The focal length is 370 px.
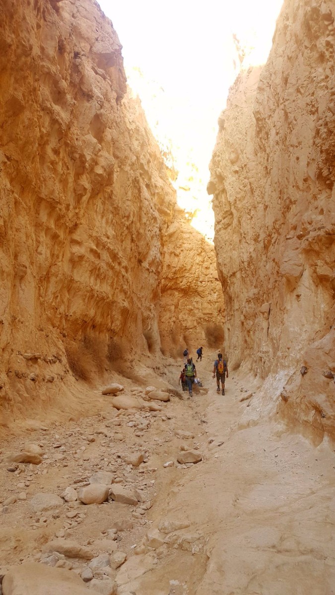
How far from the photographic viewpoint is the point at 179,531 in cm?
341

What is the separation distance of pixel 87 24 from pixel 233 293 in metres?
12.7

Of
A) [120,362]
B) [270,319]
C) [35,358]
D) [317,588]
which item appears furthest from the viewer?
[120,362]

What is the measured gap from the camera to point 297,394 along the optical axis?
18.1 ft

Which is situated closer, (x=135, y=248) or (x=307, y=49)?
(x=307, y=49)

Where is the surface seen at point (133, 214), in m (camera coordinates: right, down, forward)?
(-1.51, -3.72, 16.59)

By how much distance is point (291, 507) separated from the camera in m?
3.45

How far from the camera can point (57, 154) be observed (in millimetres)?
10195

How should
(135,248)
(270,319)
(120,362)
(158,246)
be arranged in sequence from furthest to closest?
1. (158,246)
2. (135,248)
3. (120,362)
4. (270,319)

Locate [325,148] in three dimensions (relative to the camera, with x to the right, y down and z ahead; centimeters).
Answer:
(267, -251, 625)

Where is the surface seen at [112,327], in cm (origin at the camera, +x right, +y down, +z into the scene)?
(-206, 113, 1397)

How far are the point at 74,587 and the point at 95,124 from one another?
13.0 metres

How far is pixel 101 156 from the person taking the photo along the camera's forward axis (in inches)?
499

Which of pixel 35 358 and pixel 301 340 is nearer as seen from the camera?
pixel 301 340

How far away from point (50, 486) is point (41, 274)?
5968 millimetres

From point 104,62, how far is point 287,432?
15.6m

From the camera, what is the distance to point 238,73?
20.9 metres

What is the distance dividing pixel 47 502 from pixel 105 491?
0.67m

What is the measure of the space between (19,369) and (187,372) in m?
6.44

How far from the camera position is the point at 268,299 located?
10.9 meters

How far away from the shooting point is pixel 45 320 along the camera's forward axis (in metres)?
9.48

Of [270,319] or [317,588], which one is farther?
[270,319]

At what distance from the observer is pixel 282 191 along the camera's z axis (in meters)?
9.20
